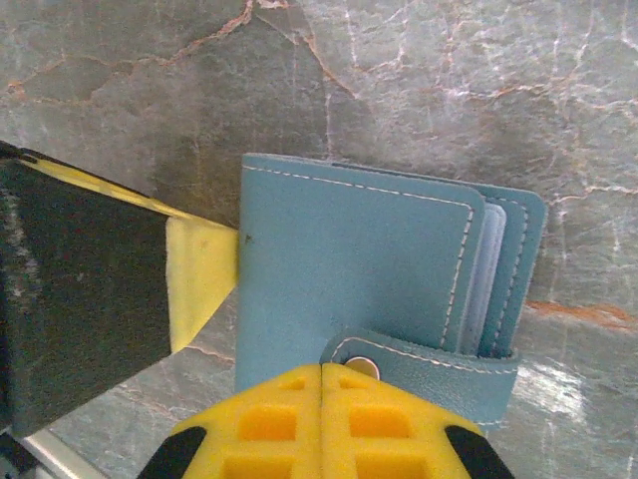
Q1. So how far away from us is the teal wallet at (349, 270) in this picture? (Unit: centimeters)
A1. Roughly 10.3 centimeters from the viewpoint.

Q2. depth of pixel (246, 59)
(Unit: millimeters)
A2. Around 121 millimeters.

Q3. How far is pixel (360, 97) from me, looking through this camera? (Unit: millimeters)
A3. Pixel (360, 97) sits about 110 millimeters away.

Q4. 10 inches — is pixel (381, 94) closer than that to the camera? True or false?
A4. True

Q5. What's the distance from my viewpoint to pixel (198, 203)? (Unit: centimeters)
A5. It's about 14.2 centimeters away.

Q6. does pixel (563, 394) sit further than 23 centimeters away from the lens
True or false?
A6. False

